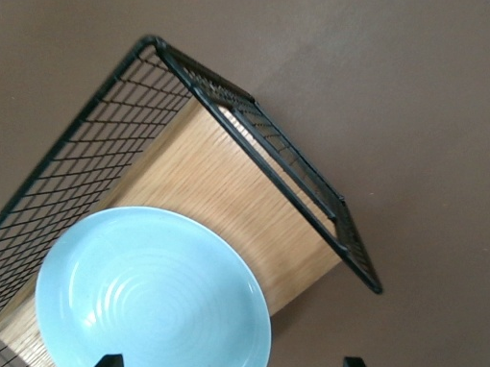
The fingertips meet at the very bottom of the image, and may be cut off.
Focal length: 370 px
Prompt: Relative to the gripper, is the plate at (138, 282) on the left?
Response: Yep.

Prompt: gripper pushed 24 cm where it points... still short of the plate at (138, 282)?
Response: Nope.

